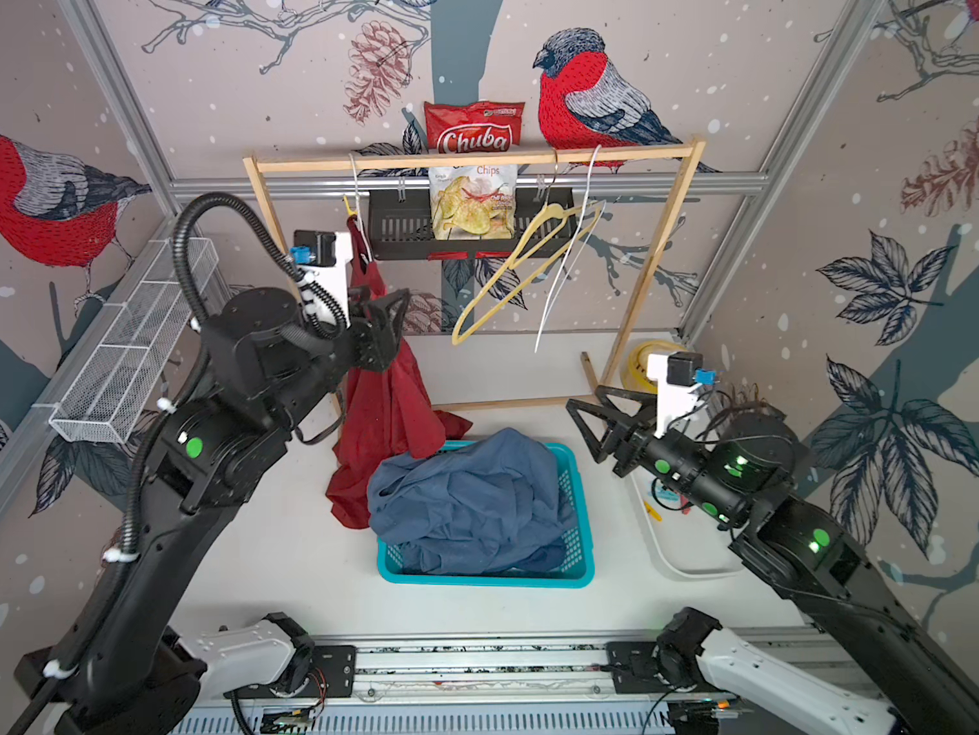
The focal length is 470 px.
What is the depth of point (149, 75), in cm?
80.6
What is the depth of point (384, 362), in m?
0.47
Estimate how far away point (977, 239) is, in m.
0.60
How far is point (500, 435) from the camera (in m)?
0.88
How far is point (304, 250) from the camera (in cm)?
41.8
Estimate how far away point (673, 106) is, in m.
0.87
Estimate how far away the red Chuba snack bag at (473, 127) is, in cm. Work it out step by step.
Edges: (424, 127), (522, 127)
Actual size ~ 18.0 cm
Size in the image = 522 - 424 = 98 px
Depth = focal length * actual size / size in the image = 470 * 18.0 / 98 = 86.3 cm
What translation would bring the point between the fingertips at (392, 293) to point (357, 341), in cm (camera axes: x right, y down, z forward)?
-2.7, 6.1, -7.8
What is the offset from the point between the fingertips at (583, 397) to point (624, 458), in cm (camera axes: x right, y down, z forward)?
2.1, 6.3, -7.9
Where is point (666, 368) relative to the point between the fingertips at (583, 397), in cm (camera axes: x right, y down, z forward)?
5.8, -3.6, -9.9
